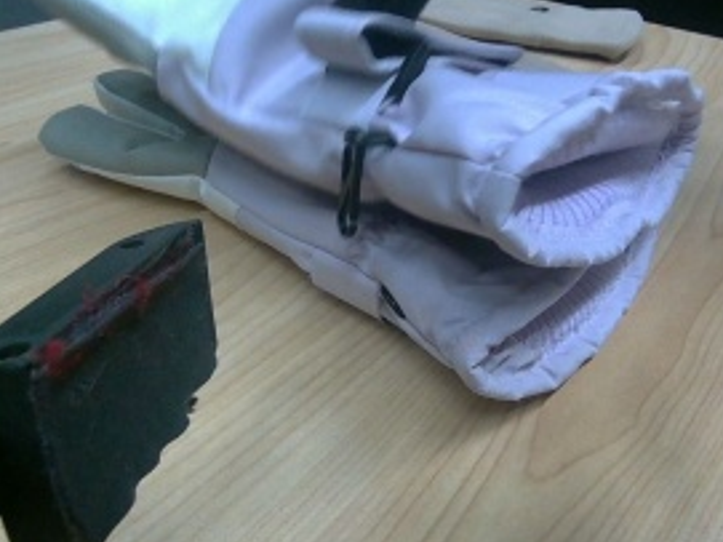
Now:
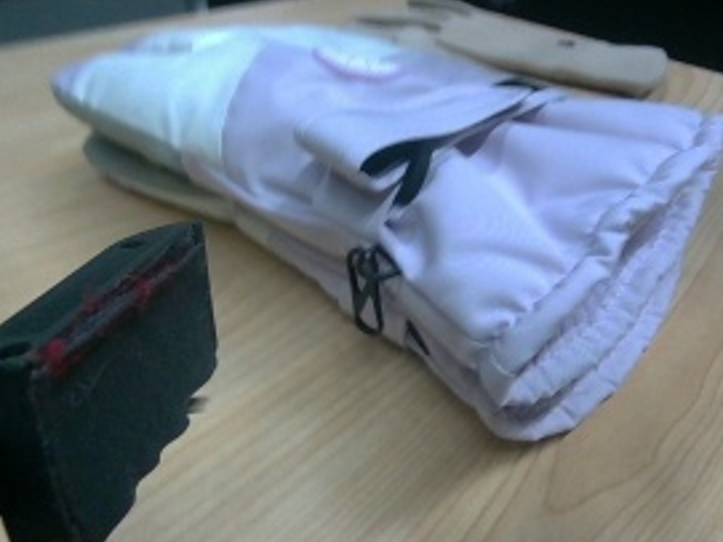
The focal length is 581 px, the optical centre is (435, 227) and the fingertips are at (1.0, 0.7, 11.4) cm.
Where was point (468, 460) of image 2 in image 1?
[448, 431]
